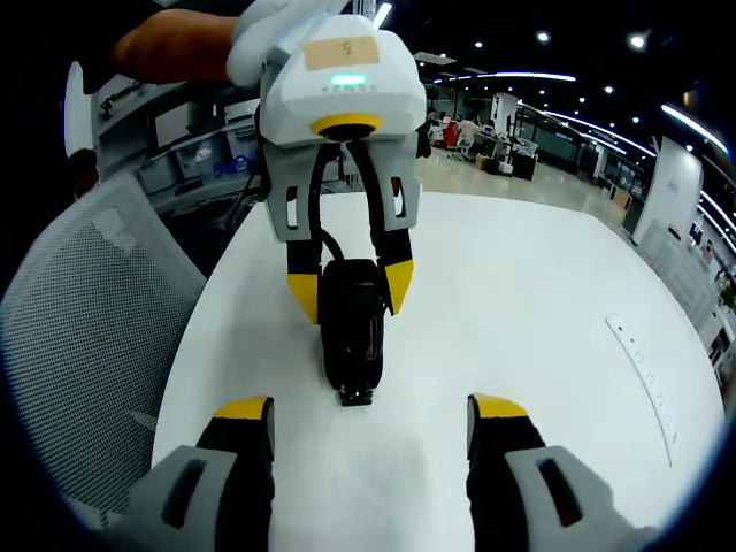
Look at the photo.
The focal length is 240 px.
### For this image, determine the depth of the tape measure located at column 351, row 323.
Around 15.8cm.

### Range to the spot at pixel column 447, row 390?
Around 18.8cm.

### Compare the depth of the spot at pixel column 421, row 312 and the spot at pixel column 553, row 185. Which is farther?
The spot at pixel column 553, row 185.

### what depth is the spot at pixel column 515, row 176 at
Around 372.0cm.

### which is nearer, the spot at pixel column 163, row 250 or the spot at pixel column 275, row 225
The spot at pixel column 275, row 225.

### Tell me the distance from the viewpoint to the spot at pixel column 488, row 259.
Around 34.0cm.

